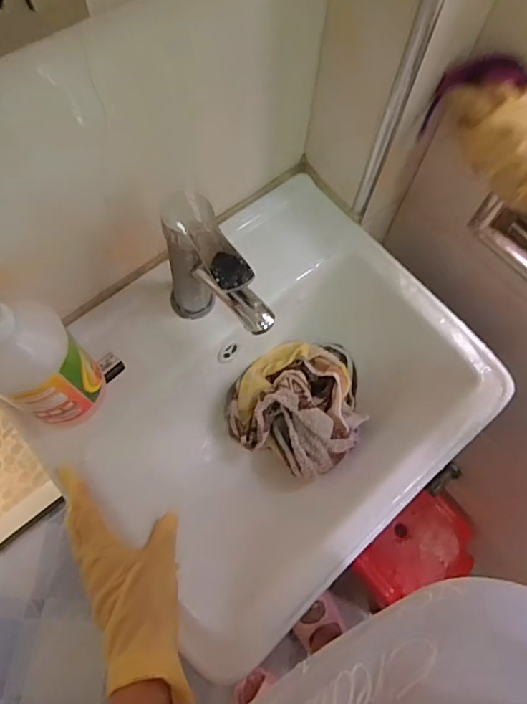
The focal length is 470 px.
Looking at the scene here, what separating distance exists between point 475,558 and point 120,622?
986 mm

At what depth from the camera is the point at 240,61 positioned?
0.400 meters

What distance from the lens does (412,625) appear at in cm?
25.2

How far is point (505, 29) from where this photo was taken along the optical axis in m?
0.405

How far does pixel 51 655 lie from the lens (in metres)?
1.197

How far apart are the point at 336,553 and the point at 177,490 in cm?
18.5

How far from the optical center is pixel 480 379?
0.501 meters

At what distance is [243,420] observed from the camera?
549 mm

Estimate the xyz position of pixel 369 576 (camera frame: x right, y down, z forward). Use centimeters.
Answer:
(23.4, 49.4, 103.6)

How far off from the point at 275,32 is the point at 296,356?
33.2 cm

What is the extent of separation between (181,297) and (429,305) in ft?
0.911

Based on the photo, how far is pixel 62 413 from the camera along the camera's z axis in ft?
1.371

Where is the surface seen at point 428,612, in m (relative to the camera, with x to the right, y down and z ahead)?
(0.089, 0.141, 0.254)

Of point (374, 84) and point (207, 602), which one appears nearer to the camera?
point (374, 84)

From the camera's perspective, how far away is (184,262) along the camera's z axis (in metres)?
0.420

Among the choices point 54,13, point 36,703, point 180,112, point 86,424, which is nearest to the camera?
point 54,13

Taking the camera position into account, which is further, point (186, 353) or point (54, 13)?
point (186, 353)

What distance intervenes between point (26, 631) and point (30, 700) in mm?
150

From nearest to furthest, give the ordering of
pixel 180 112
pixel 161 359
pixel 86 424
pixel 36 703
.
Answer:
pixel 180 112 < pixel 86 424 < pixel 161 359 < pixel 36 703

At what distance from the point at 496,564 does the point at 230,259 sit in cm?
107.6

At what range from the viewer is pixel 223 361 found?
51.7 centimetres

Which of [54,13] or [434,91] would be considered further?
[434,91]

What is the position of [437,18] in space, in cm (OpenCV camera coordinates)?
(13.4, -25.6, 35.7)
